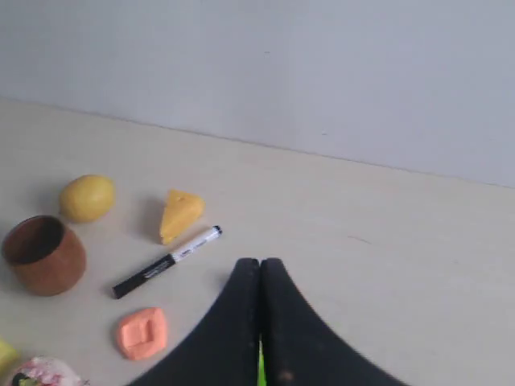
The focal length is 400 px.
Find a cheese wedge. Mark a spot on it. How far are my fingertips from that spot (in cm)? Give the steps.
Where the fingertips would meet: pixel (261, 289), depth ≈ 12.0 cm
Cheese wedge: pixel (185, 207), depth ≈ 52.4 cm
Forward = object depth - fingertip depth = 52.4 - 12.0 = 40.4 cm
Right of the fingertips ≈ -9.5 cm
Down from the fingertips ≈ 0.5 cm
Distance = √(forward² + right² + down²) = √(40.4² + (-9.5)² + 0.5²) = 41.5 cm
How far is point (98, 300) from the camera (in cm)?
47.1
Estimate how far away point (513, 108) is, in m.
0.467
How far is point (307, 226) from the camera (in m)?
0.538
